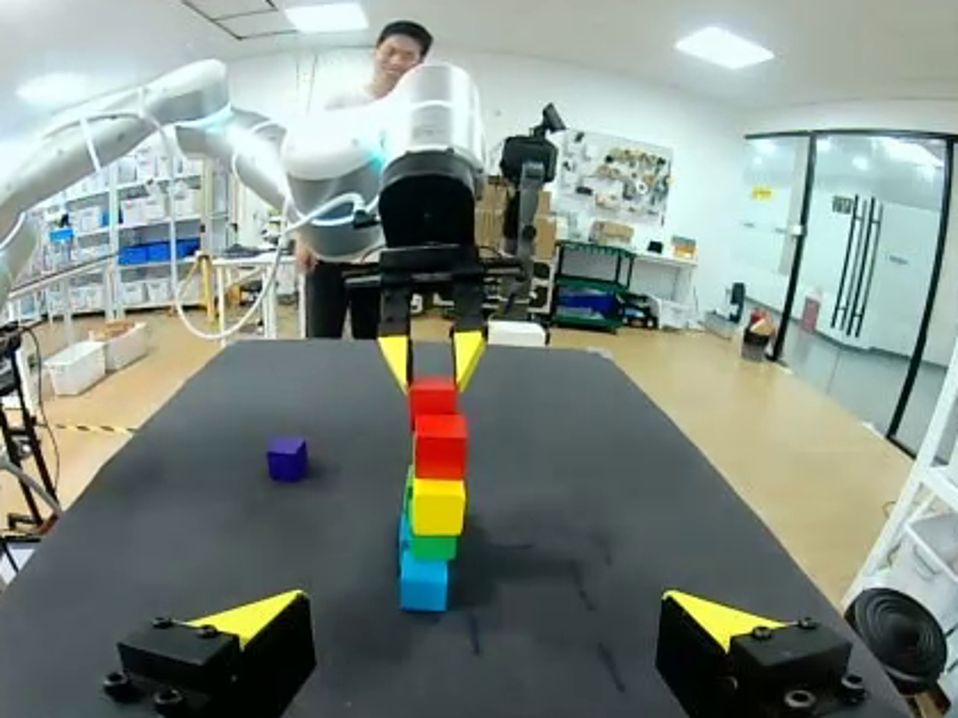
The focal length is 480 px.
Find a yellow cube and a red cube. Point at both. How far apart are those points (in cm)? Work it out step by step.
Yellow cube: at (439, 502), depth ≈ 28.0 cm
Red cube: at (439, 441), depth ≈ 27.7 cm
Gap across the image ≈ 3.6 cm
Depth gap = 28.0 - 27.7 = 0.3 cm
Total distance = sqrt(gap across the image^2 + depth gap^2) = sqrt(3.6^2 + 0.3^2) = 3.6 cm
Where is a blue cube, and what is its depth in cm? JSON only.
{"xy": [425, 577], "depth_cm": 29.4}
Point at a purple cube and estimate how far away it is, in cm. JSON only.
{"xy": [288, 452], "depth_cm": 40.7}
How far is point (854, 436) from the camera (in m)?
2.633
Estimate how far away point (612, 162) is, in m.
4.071
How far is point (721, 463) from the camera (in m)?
2.135
